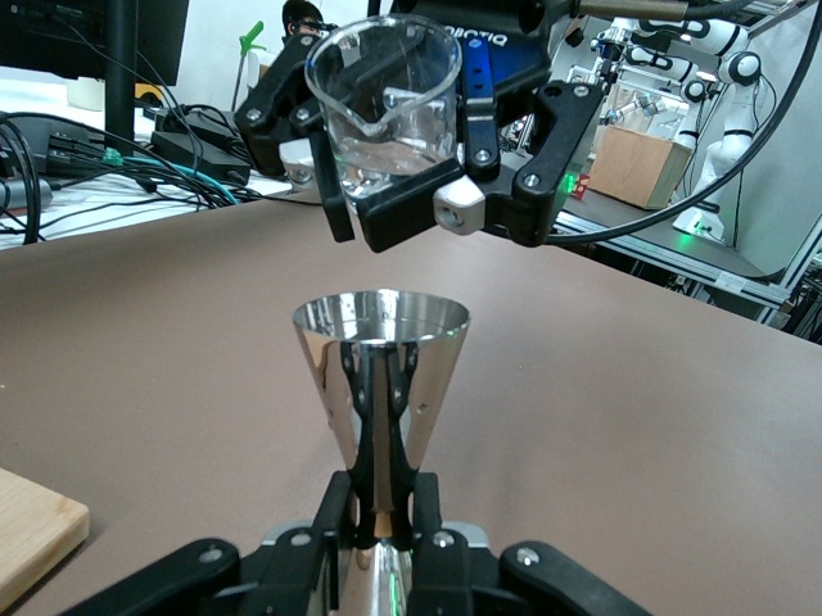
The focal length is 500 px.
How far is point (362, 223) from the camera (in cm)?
18.3
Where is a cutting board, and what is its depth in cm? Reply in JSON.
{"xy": [44, 525], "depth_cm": 22.3}
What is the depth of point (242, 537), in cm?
26.6
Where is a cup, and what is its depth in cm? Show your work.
Pixel: (380, 76)
Opposite edges: (326, 126), (455, 84)
Apparent span = √((455 - 326)² + (126 - 84)²) = 136 px
Physical span ≈ 4.7 cm
Depth = focal length × physical span / apparent span = 500 × 4.7 / 136 = 17.3 cm
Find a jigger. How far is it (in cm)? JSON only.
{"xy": [380, 349], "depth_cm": 11.3}
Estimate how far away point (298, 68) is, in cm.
21.1
